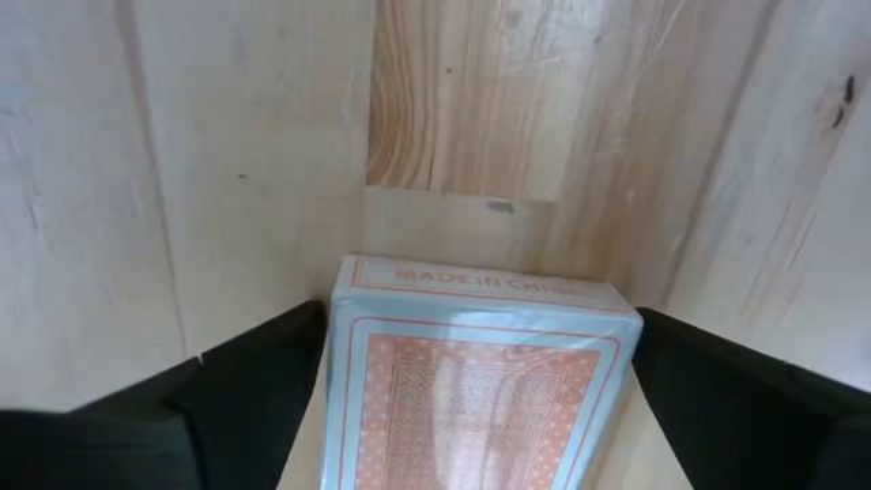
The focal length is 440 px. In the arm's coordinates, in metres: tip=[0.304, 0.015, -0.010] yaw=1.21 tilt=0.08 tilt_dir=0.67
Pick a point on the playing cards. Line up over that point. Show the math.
Playing cards: pixel (475, 374)
Going straight down, the gripper lands at: (478, 322)
Offset right in the image: about 0.000 m
Offset up in the image: about -0.013 m
Image right, in the arm's axes = (cos(yaw), sin(yaw)) = (cos(1.21), sin(1.21)) = (0.353, 0.936)
Image up, in the arm's axes = (-sin(yaw), cos(yaw)) = (-0.936, 0.353)
Move = offset right * image right + offset up * image up = 0.000 * (0.353, 0.936) + (-0.013) * (-0.936, 0.353) = (0.012, -0.005) m
Target = tip + move = (0.304, 0.015) + (0.012, -0.005) = (0.316, 0.010) m
Length of the move = sqrt(0.012^2 + (-0.005)^2) = 0.013 m
Lined up before moving (within 0.02 m)? 0.013 < 0.02, so yes
